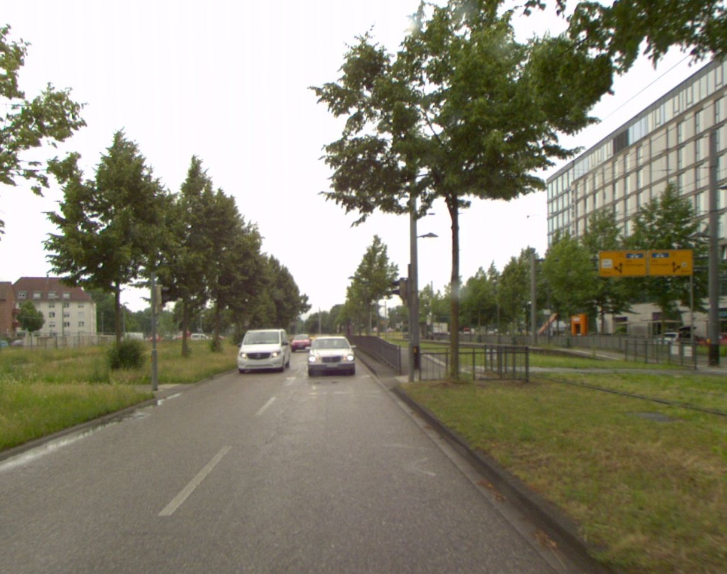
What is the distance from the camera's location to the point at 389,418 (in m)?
10.3

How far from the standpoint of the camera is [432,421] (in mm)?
8983

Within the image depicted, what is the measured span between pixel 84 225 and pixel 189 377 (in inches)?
312

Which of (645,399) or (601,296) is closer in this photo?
(645,399)

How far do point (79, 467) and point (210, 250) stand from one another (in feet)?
83.8

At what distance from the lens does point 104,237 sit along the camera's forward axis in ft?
67.3

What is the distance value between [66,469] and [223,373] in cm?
1541

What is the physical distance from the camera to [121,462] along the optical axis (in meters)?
7.05

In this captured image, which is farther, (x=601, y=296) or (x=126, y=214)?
(x=601, y=296)

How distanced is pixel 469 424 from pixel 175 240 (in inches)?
990

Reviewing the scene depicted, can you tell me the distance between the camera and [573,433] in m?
7.73

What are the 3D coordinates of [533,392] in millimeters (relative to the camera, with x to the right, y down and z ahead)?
(4075, 2600, 13422)

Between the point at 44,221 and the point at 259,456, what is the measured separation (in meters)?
19.3

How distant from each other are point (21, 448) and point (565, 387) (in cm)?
1265

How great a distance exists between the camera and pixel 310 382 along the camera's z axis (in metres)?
18.2

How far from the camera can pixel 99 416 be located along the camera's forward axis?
34.5 ft

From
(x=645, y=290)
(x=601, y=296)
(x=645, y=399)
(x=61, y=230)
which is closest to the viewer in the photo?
(x=645, y=399)

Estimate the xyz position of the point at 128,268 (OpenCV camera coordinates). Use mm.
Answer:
(-10233, -754, 23052)

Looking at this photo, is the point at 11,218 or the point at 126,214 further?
the point at 126,214

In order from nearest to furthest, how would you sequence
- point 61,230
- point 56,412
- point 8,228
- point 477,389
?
1. point 56,412
2. point 477,389
3. point 8,228
4. point 61,230

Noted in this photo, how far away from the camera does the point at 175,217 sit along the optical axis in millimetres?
30753

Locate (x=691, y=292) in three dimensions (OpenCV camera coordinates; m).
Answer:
(25.31, 0.58, 44.61)

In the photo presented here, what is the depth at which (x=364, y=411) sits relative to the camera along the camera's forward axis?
37.7 ft
